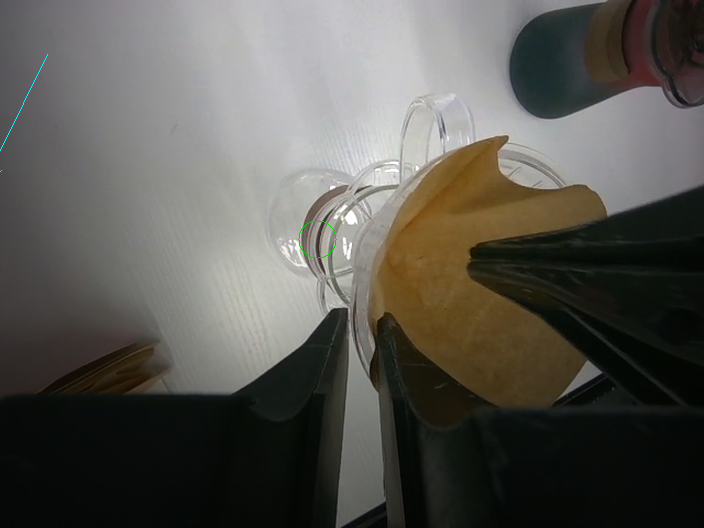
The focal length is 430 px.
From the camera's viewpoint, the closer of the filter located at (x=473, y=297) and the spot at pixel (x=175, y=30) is the filter located at (x=473, y=297).
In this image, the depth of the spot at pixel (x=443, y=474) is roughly 4.5 centimeters.
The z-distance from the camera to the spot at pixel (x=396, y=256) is 15.6 centimeters.
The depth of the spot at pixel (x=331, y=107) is 32.7 centimeters.
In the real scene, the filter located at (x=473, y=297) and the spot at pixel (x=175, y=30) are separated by 26.2 centimeters, point to point.
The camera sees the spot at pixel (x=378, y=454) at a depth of 40.7 centimeters.
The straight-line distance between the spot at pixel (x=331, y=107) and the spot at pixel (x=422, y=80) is 8.2 centimeters.
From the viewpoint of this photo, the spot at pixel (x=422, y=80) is 34.9 centimeters away.
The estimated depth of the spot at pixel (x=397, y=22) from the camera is 33.2 centimeters.
